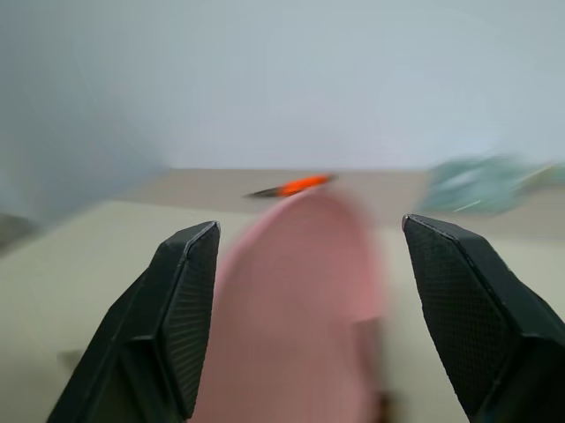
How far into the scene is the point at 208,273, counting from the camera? I'd estimate 87 mm.
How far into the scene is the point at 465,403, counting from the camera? I'd estimate 69 mm.
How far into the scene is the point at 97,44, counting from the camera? I'd estimate 846 mm.
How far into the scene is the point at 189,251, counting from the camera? I'd estimate 74 mm.
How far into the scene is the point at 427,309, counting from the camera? I'd estimate 87 mm.
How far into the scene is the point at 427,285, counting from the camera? I'd estimate 87 mm.
